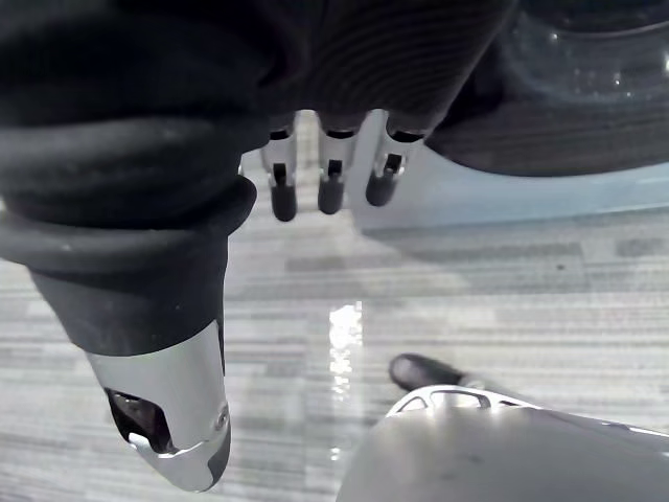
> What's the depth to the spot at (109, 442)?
66.7 cm
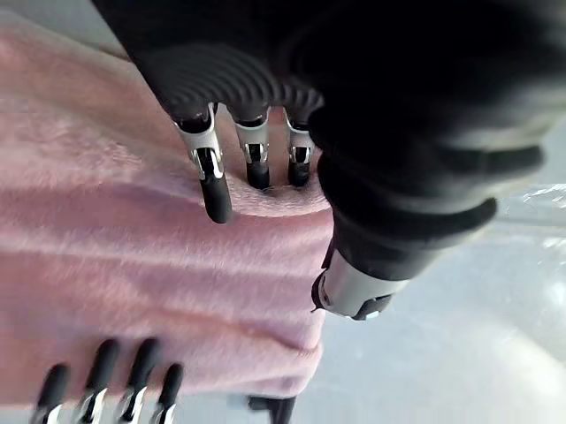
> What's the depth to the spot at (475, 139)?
5.0 cm
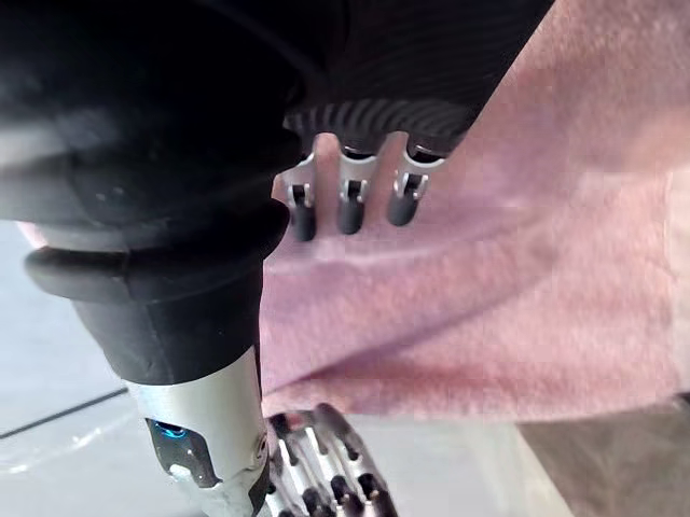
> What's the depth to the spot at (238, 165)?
4.8 cm
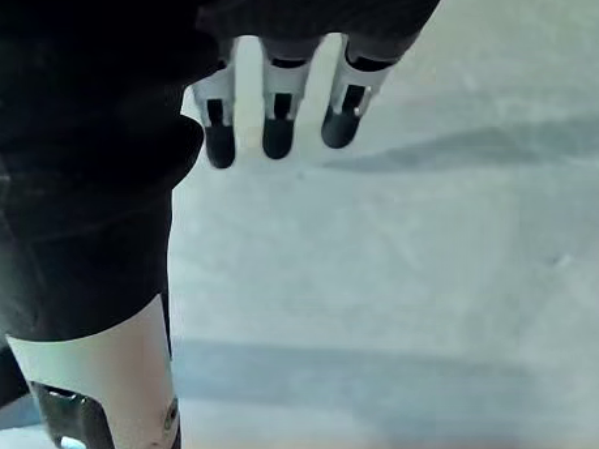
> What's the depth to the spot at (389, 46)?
9.8 cm
